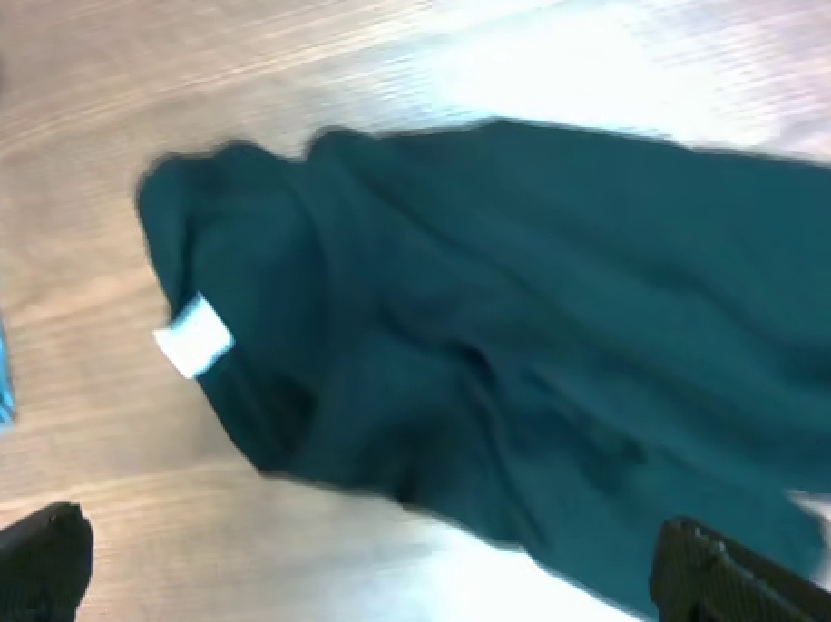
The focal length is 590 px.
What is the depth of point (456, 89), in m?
0.318
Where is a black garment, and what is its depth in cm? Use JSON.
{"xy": [594, 334], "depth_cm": 32.5}
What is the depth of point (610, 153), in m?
0.314
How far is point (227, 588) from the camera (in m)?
0.361
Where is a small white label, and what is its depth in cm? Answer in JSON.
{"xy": [195, 341], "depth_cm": 33.4}
